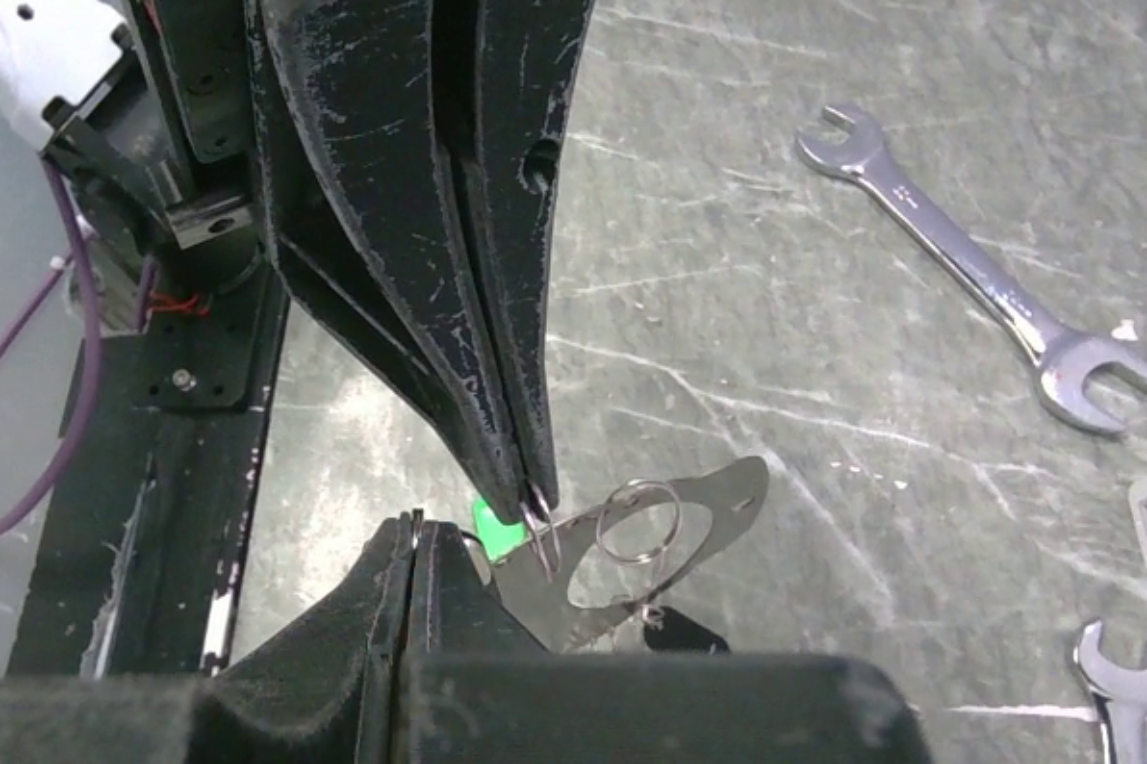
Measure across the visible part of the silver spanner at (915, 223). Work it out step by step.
Real size ≈ 18.6 cm
Endpoints: (818, 136), (1088, 377)
Size in the image = √((1088 − 818)² + (377 − 136)²) = 362 px
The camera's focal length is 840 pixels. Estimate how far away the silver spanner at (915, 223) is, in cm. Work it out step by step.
Depth = focal length × real size / size in the image = 840 × 18.6 / 362 = 43.2 cm
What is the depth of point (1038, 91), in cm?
46.0
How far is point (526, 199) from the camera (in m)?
0.14
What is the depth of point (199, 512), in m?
0.45
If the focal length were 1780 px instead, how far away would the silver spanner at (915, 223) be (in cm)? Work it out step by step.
Depth = focal length × real size / size in the image = 1780 × 18.6 / 362 = 91.5 cm
